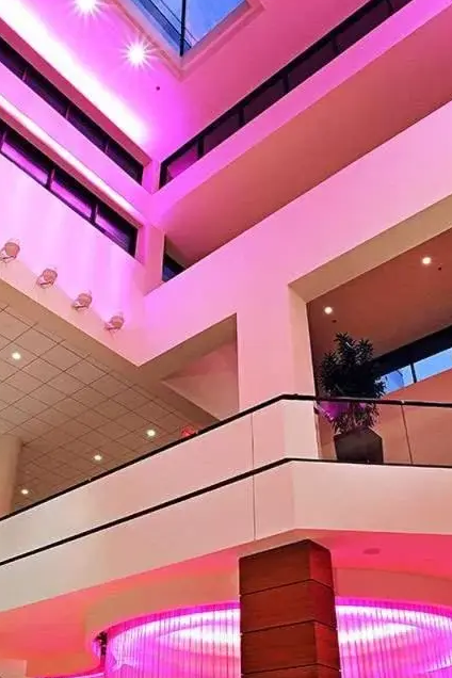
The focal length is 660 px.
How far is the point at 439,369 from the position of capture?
1221 cm

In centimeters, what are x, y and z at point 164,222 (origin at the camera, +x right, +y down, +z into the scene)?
(-120, -218, 1303)

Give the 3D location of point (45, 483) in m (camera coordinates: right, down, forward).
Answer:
(-3.94, 3.16, 13.93)

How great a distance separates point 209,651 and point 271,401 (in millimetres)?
3282

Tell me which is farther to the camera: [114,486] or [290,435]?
[114,486]

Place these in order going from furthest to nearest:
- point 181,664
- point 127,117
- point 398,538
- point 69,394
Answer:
point 127,117 → point 69,394 → point 181,664 → point 398,538

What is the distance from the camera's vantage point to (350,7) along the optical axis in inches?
486

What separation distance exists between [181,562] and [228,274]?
462cm

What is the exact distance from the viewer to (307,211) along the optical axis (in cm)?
951

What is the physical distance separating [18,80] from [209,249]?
4.48 meters

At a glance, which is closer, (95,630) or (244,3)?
(95,630)

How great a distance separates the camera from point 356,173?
9.32 m

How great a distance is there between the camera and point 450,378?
11.9 metres

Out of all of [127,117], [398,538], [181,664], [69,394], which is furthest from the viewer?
[127,117]

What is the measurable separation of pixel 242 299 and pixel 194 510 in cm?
356

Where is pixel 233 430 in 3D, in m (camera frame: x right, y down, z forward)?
(0.09, 1.07, 7.53)

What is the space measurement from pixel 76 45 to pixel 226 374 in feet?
21.2

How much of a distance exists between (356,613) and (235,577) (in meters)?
1.42

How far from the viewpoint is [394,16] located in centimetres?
1120

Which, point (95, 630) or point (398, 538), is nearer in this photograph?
point (398, 538)

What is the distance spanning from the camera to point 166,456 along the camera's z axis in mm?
7960

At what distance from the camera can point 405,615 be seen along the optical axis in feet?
23.7

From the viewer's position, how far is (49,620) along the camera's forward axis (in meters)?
9.18
